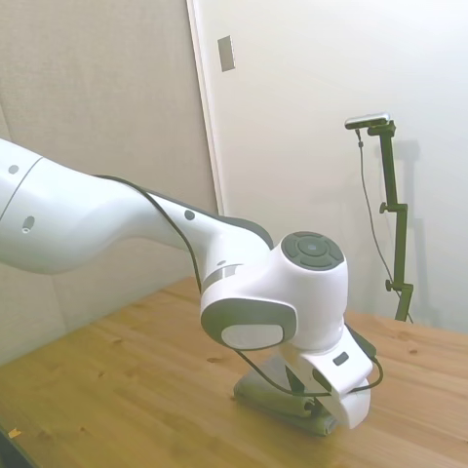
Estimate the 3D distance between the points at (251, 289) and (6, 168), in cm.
25.9
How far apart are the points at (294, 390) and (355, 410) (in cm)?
16.9
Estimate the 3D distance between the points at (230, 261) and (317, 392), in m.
0.235
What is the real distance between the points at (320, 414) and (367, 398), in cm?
12.7
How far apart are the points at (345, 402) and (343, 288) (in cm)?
15.0
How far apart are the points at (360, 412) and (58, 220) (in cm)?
41.6
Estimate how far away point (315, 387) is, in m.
0.536
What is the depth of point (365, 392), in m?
0.479
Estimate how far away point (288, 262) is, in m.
0.408
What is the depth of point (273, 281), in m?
0.416
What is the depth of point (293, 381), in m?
0.616
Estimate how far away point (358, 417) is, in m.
0.487
